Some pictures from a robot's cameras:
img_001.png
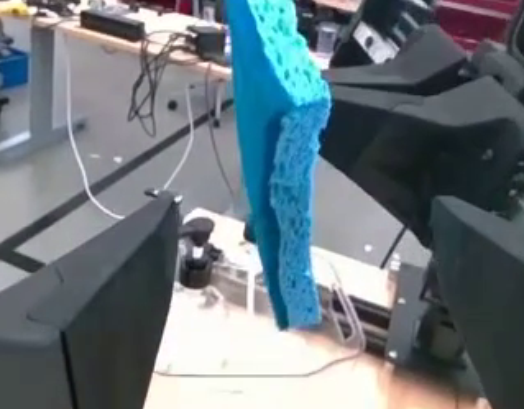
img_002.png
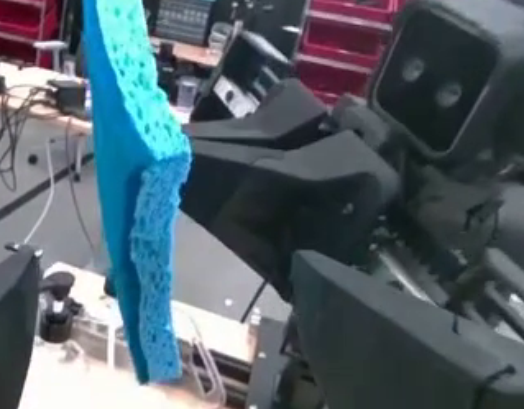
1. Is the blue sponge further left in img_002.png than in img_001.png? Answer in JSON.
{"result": "yes"}
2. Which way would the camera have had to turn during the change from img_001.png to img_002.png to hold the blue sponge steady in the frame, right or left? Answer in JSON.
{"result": "left"}
